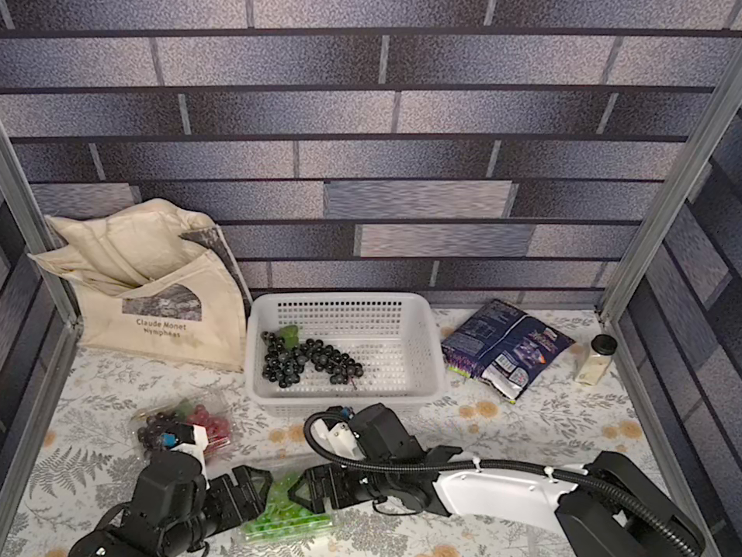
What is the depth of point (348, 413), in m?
0.836
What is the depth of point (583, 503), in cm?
49.7
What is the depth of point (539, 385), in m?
1.108
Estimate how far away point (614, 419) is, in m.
1.059
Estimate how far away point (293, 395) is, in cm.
109.5
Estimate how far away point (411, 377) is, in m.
1.115
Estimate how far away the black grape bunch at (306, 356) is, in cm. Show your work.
True span ≈ 17.6 cm
Opposite edges: (261, 356), (350, 356)
Apparent span = 350 - 261 = 89 px
Focal length ≈ 560 px
Depth = focal length * true span / apparent span = 560 * 17.6 / 89 = 110.7 cm
